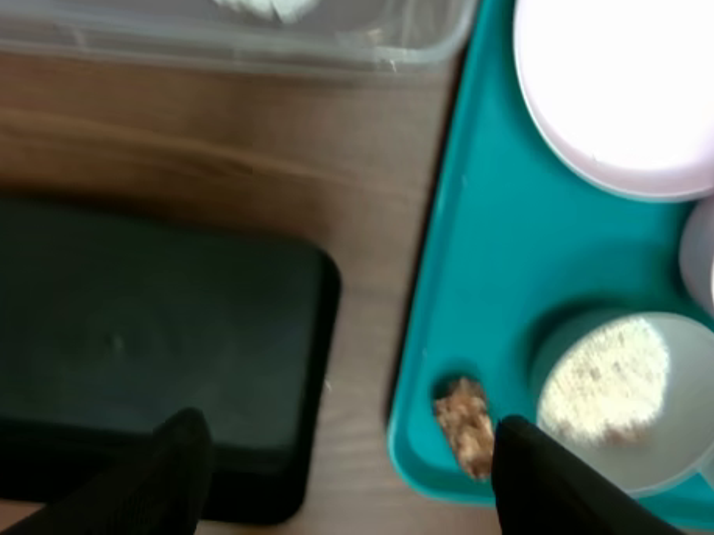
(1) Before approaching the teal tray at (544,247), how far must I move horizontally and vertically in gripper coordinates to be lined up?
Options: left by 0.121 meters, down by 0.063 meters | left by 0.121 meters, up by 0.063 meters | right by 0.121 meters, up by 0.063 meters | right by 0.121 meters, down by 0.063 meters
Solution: right by 0.121 meters, down by 0.063 meters
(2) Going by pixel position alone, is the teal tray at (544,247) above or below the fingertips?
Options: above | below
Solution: above
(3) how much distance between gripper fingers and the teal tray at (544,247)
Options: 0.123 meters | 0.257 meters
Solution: 0.257 meters
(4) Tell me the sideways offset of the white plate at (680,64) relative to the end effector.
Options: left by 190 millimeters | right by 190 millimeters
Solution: right by 190 millimeters
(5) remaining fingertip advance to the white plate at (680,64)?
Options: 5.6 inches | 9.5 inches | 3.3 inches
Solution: 9.5 inches
